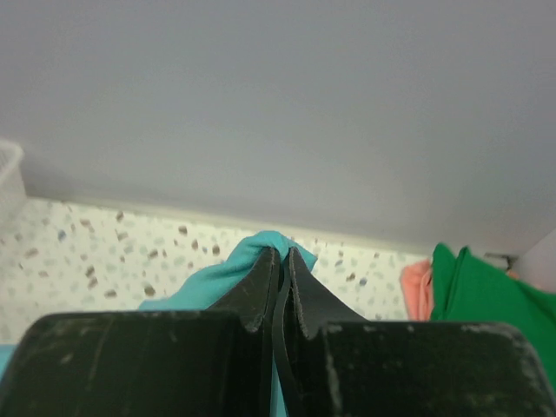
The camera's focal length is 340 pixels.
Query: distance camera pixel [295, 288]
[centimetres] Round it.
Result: 10 centimetres.
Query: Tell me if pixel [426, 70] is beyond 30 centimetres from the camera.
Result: Yes.
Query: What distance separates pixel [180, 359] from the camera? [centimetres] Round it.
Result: 3 centimetres.
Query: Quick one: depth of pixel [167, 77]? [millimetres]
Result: 466 millimetres.
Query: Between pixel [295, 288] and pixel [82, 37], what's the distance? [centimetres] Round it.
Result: 50 centimetres.
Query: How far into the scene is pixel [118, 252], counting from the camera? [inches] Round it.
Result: 24 inches.
